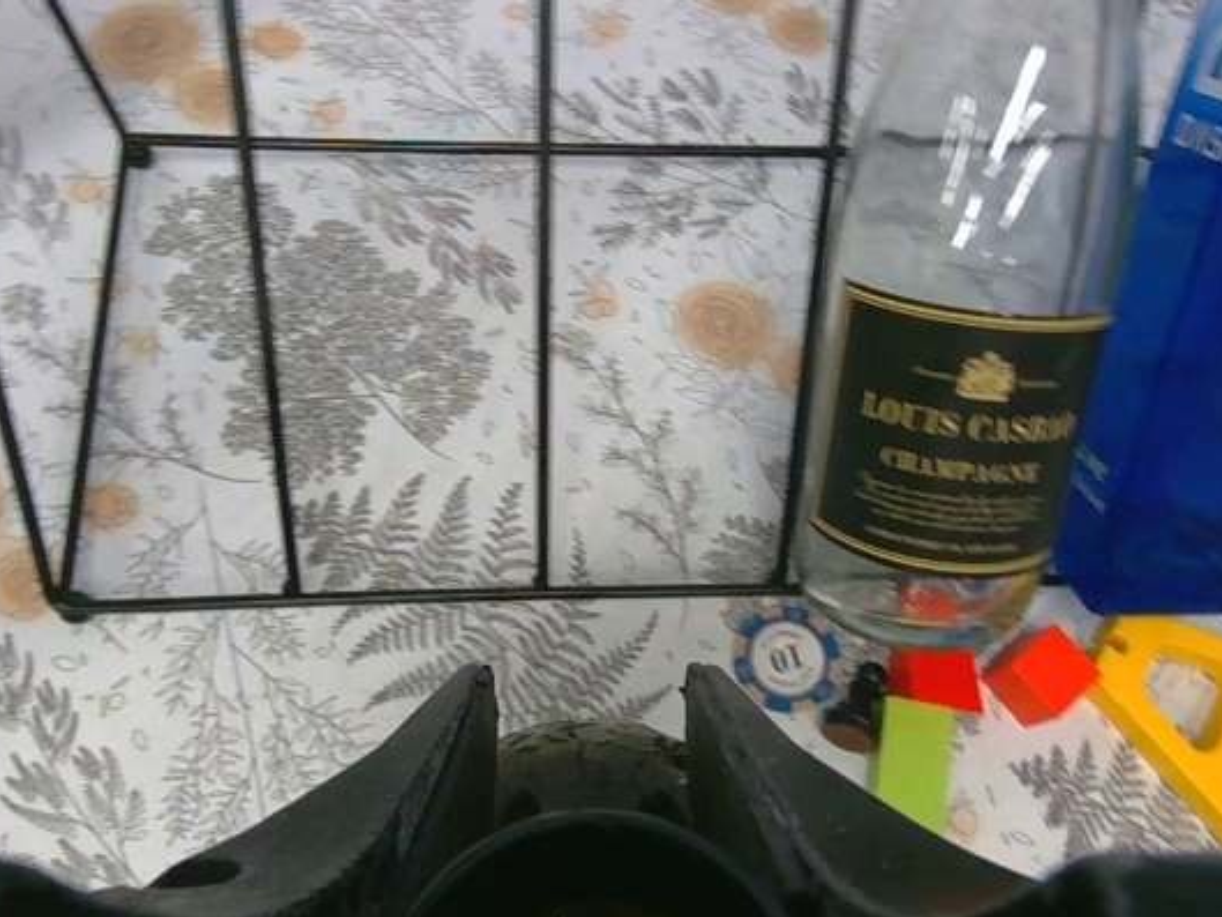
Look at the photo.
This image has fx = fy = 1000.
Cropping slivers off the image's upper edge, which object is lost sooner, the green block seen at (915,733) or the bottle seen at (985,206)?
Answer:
the bottle
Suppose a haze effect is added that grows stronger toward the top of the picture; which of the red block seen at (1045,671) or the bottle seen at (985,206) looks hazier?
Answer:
the bottle
